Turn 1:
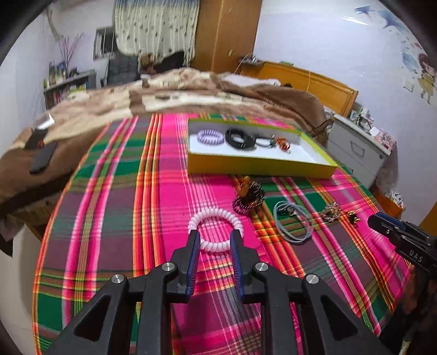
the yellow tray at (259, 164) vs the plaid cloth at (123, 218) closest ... plaid cloth
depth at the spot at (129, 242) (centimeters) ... 14
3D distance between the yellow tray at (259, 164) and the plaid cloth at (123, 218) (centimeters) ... 19
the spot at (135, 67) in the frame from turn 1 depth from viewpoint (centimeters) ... 166
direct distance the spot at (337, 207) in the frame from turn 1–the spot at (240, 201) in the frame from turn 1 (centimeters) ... 17
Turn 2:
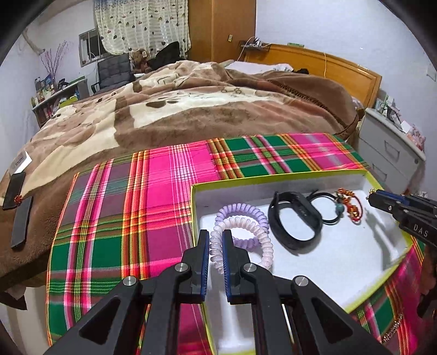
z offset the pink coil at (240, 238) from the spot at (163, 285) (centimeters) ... 9
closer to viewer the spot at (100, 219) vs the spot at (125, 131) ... spot at (100, 219)
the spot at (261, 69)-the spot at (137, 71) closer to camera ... spot at (261, 69)
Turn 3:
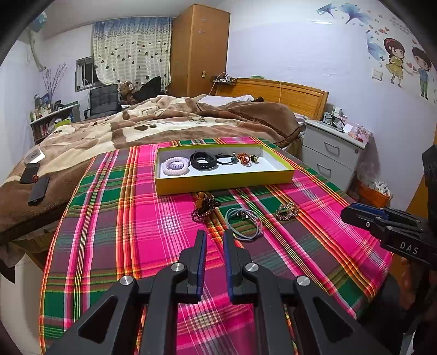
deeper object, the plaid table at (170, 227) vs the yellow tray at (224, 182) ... yellow tray
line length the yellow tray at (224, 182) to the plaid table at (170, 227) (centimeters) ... 13
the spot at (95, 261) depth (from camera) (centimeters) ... 16
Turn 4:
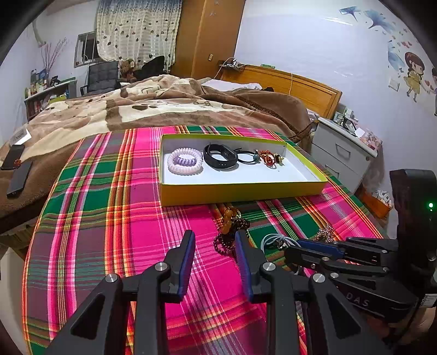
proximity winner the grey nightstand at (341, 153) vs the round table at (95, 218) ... round table
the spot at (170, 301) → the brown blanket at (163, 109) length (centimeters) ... 78
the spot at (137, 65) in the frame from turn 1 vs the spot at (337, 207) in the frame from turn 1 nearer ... spot at (337, 207) in the frame from turn 1
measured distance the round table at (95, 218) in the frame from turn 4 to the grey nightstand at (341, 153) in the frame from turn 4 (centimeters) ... 104
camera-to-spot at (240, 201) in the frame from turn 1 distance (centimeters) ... 20
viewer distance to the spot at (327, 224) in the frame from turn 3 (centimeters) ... 24
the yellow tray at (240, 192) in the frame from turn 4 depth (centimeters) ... 21
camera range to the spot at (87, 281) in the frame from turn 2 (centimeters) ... 11
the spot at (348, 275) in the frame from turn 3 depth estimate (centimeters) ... 16
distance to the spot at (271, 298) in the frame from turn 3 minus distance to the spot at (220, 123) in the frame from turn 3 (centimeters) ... -95
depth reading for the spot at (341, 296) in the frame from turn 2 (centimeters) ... 11
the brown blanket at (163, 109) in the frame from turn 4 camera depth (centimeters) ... 68
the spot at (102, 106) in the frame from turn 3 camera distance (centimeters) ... 175
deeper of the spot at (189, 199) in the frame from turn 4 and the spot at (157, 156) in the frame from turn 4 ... spot at (157, 156) in the frame from turn 4
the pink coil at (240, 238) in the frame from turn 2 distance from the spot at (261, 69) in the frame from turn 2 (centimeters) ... 144
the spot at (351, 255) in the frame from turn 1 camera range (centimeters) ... 16
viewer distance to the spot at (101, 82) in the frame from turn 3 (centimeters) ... 160
